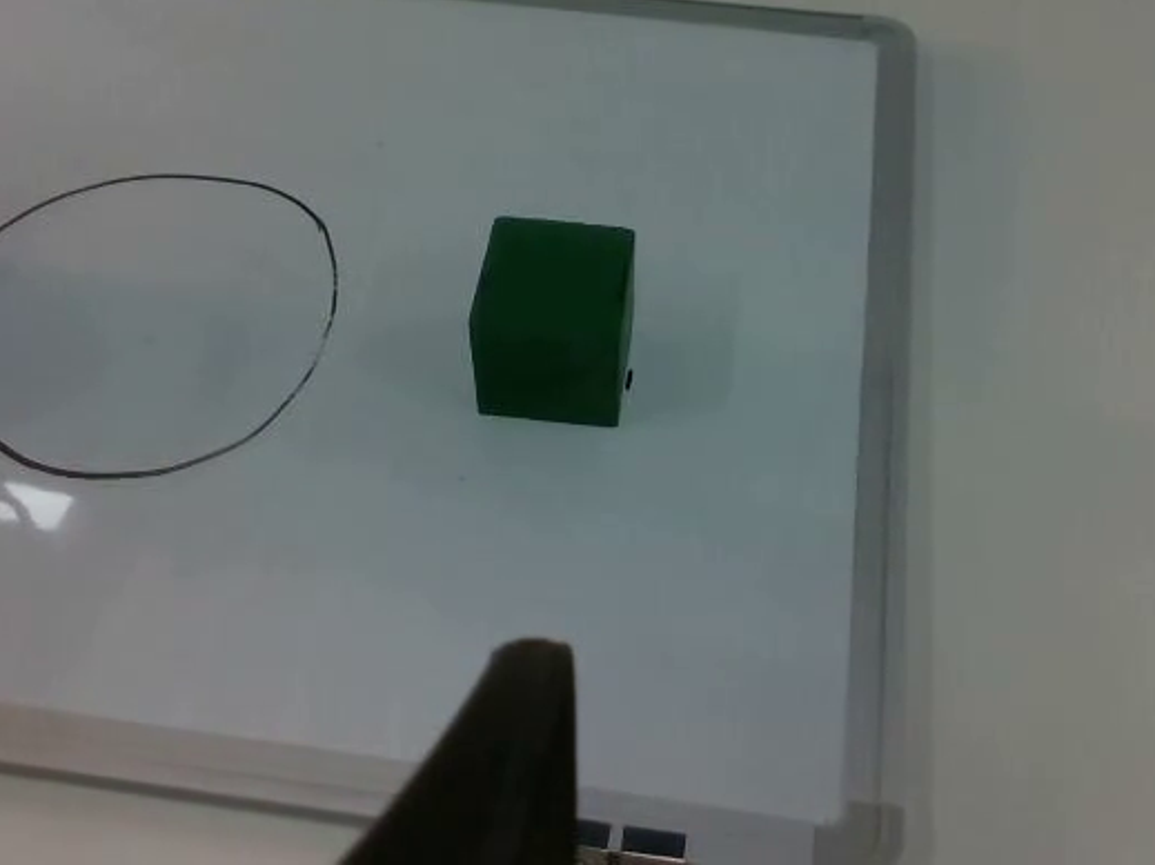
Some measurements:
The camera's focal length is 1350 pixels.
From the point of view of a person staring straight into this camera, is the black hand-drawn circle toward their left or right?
right

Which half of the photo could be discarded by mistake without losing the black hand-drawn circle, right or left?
right

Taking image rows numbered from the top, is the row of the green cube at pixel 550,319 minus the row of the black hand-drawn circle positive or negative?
positive

